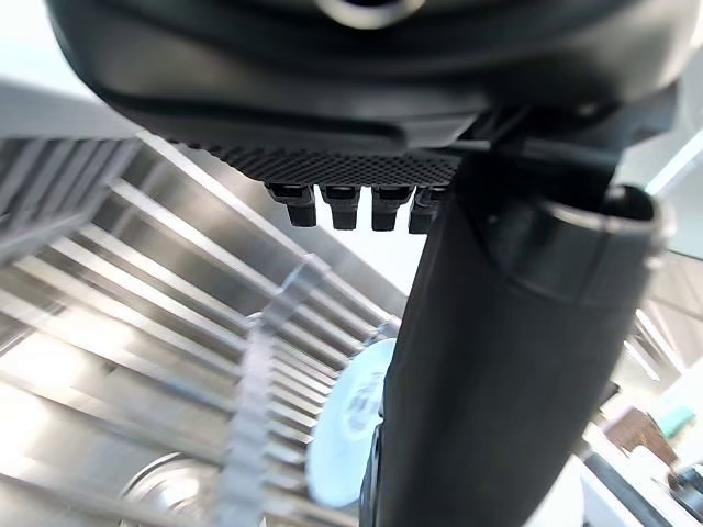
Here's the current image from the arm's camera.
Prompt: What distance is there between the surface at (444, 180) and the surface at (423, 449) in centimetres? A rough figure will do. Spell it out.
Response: Six centimetres.

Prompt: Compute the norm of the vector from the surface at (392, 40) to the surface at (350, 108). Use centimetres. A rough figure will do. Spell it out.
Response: One centimetre.

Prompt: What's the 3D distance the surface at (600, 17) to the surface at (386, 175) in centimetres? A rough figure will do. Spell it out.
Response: Five centimetres.

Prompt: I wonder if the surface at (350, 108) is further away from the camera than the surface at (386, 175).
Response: No.

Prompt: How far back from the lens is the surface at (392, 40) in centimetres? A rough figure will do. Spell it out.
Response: Four centimetres.

